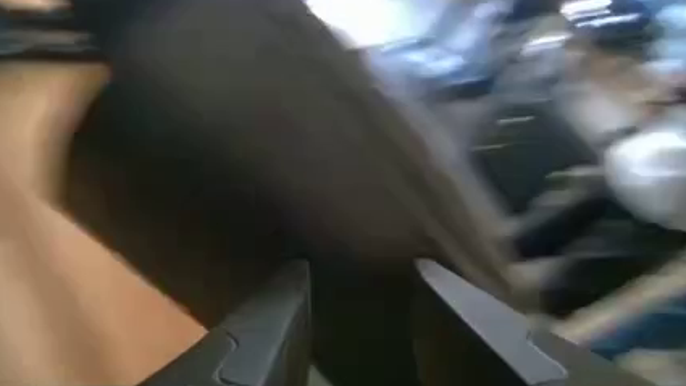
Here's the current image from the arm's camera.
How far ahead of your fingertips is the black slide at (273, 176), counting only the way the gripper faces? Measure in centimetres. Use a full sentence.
Projected onto the approach axis, the distance from the fingertips to the black slide at (273, 176) comes to 2 centimetres.
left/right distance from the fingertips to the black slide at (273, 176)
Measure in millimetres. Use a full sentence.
Laterally, the black slide at (273, 176) lies away from the gripper tips by 20 millimetres to the left.
